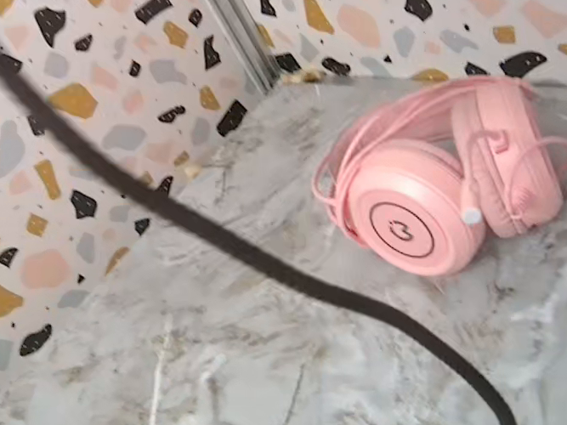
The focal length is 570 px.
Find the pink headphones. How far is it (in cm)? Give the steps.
Position in the image: (412, 200)
Opposite edges: (404, 97), (482, 241)
Size in the image = sqrt((482 - 404)^2 + (241 - 97)^2) = 164 px
Physical size ≈ 11.5 cm
Distance from the camera = focal length * physical size / size in the image = 570 * 11.5 / 164 = 40.0 cm
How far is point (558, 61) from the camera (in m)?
0.52
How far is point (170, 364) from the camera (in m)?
0.54
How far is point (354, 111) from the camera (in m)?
0.66
